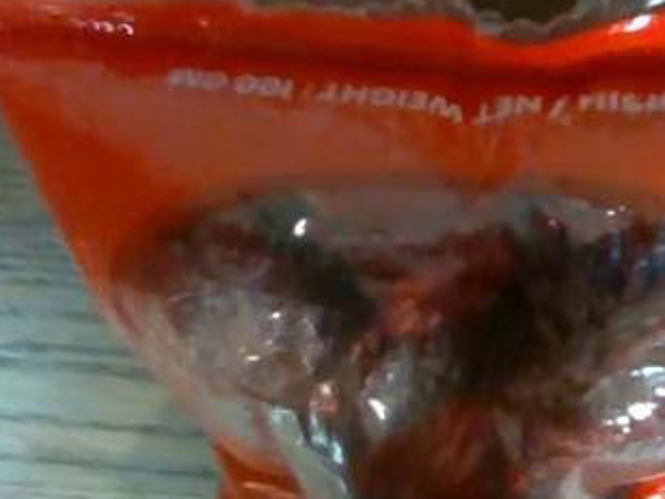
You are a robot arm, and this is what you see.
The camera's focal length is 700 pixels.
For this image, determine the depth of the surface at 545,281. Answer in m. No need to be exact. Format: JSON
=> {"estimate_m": 0.08}
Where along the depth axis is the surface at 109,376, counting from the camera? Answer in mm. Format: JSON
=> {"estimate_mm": 132}
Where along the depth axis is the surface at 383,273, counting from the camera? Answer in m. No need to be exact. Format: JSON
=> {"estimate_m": 0.08}
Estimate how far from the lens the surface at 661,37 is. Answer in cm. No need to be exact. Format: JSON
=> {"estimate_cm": 9}
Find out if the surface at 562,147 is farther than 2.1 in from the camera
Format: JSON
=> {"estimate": true}
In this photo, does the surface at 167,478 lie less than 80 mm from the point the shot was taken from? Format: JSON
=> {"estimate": false}
